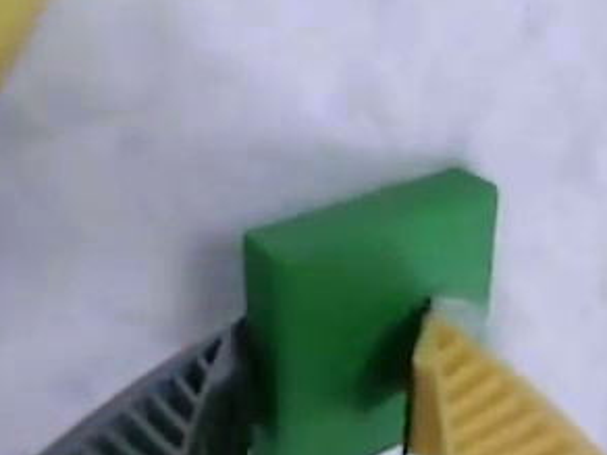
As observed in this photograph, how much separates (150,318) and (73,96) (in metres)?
0.04

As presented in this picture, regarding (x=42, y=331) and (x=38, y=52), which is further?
(x=42, y=331)

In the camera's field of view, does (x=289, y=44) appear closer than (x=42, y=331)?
Yes

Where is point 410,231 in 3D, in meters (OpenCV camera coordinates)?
(0.014, 0.001, 0.123)

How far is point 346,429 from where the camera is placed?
13.3 centimetres

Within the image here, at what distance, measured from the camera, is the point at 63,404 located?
158 mm

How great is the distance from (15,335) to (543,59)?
3.61 inches

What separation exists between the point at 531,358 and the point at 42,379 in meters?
0.08

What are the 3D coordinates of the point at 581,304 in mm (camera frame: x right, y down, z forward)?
(42, 12, 144)

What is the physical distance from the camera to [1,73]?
130 millimetres

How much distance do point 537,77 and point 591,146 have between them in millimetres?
13

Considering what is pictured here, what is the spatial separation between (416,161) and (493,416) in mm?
41

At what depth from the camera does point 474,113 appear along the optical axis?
0.13 metres

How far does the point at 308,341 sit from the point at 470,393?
0.073 ft

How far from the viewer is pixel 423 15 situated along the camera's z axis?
0.404 ft

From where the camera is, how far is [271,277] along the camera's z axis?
0.386 feet

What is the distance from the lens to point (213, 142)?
0.14 metres

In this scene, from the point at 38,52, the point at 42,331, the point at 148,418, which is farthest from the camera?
the point at 42,331

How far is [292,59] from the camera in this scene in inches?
5.03

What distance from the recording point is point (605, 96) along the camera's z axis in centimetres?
12.8

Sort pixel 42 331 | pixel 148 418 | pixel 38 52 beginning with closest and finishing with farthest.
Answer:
pixel 148 418, pixel 38 52, pixel 42 331

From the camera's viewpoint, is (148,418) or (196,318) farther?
(196,318)

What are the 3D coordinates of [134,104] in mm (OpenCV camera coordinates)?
(-24, -17, 133)
